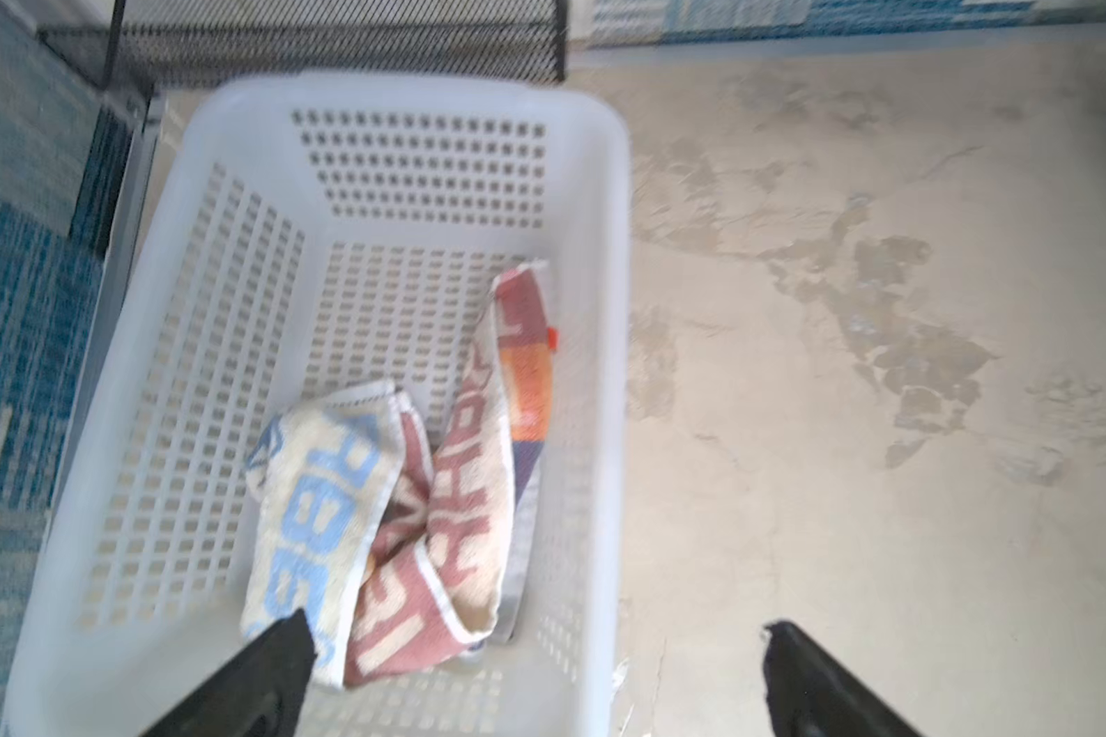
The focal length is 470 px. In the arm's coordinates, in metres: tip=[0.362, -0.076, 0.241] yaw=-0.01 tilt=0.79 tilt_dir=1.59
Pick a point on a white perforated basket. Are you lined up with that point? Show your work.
White perforated basket: pixel (615, 217)
Where the gripper would land if lowered vertically: (538, 584)
Error right in the picture ≈ 0.044 m
Error up in the picture ≈ 0.180 m
Picture right, in the arm's axes = (cos(yaw), sin(yaw)) = (cos(-0.01), sin(-0.01)) = (1.000, -0.010)
Picture up, in the arm's axes = (-sin(yaw), cos(yaw)) = (0.010, 1.000)
Move = error right · picture right + error up · picture up = 0.044 · (1.000, -0.010) + 0.180 · (0.010, 1.000) = (0.046, 0.180) m
Goal = tip + move = (0.362, -0.076) + (0.046, 0.180) = (0.408, 0.104) m
Distance to move = √(0.046² + 0.180²) = 0.186 m
Lined up (within 0.02 m)? 0.186 ≥ 0.02, so no
